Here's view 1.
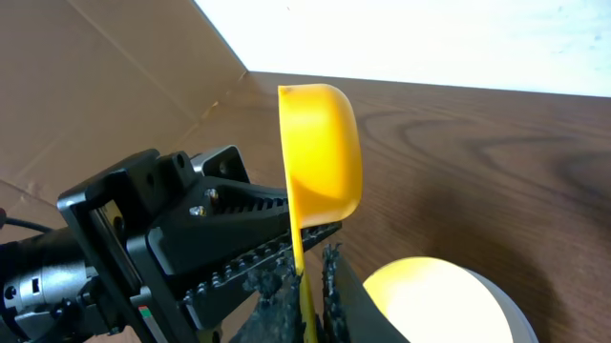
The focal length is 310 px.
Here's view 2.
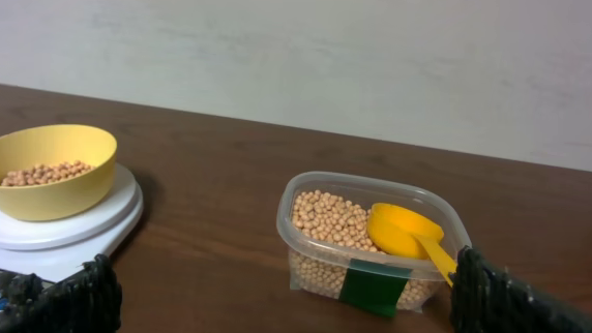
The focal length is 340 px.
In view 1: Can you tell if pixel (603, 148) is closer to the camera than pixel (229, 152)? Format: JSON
{"estimate": false}
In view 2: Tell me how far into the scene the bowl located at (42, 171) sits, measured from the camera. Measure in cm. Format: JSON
{"estimate_cm": 31.6}
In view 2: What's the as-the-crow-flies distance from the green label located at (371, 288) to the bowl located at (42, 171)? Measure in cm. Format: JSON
{"estimate_cm": 32.6}
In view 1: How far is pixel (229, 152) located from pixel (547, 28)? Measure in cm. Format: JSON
{"estimate_cm": 36.3}
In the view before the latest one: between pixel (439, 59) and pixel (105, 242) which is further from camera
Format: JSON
{"estimate": "pixel (439, 59)"}
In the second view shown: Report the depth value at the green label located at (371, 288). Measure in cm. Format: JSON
{"estimate_cm": 27.0}
